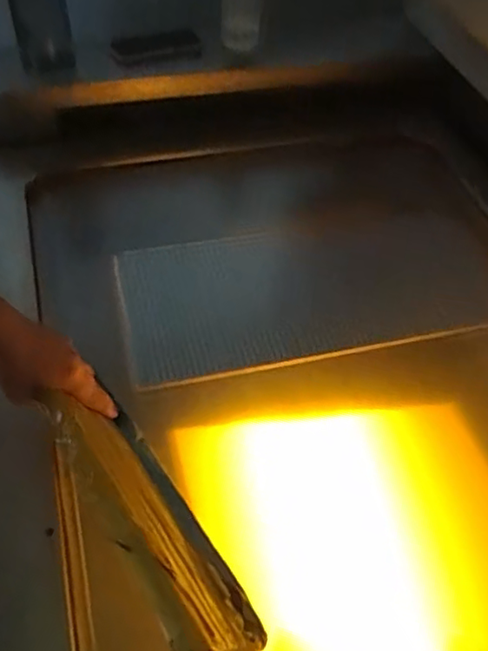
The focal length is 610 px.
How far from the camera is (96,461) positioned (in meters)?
0.60

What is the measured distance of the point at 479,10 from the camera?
29.18 inches

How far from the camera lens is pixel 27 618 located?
0.79 metres

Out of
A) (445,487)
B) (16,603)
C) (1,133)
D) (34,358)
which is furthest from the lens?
(1,133)

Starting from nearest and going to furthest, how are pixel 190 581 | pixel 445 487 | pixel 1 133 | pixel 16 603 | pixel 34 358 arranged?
pixel 190 581
pixel 34 358
pixel 16 603
pixel 445 487
pixel 1 133

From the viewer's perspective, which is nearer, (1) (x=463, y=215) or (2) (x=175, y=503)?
(2) (x=175, y=503)

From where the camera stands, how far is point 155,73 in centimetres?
104.9

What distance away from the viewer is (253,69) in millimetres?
1067

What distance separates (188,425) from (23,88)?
63.8cm

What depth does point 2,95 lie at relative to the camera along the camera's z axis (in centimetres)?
104.0

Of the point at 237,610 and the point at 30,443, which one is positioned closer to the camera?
the point at 237,610

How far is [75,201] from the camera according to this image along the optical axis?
1.09m

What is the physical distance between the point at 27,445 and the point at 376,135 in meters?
0.80

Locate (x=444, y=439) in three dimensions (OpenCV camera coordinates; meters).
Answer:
(0.319, 0.182, 0.965)

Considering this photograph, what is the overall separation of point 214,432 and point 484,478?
42.2cm

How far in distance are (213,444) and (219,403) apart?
0.08 meters

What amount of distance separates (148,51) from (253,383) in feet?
2.05

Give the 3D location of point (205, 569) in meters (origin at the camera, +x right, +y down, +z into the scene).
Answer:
(-0.037, 0.238, 0.595)

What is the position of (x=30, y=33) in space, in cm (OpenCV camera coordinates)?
(-36.1, -49.6, 103.8)

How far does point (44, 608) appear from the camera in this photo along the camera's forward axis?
800 millimetres

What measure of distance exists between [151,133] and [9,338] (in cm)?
53.0

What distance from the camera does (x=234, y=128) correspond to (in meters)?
1.05

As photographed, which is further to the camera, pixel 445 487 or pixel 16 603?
pixel 445 487
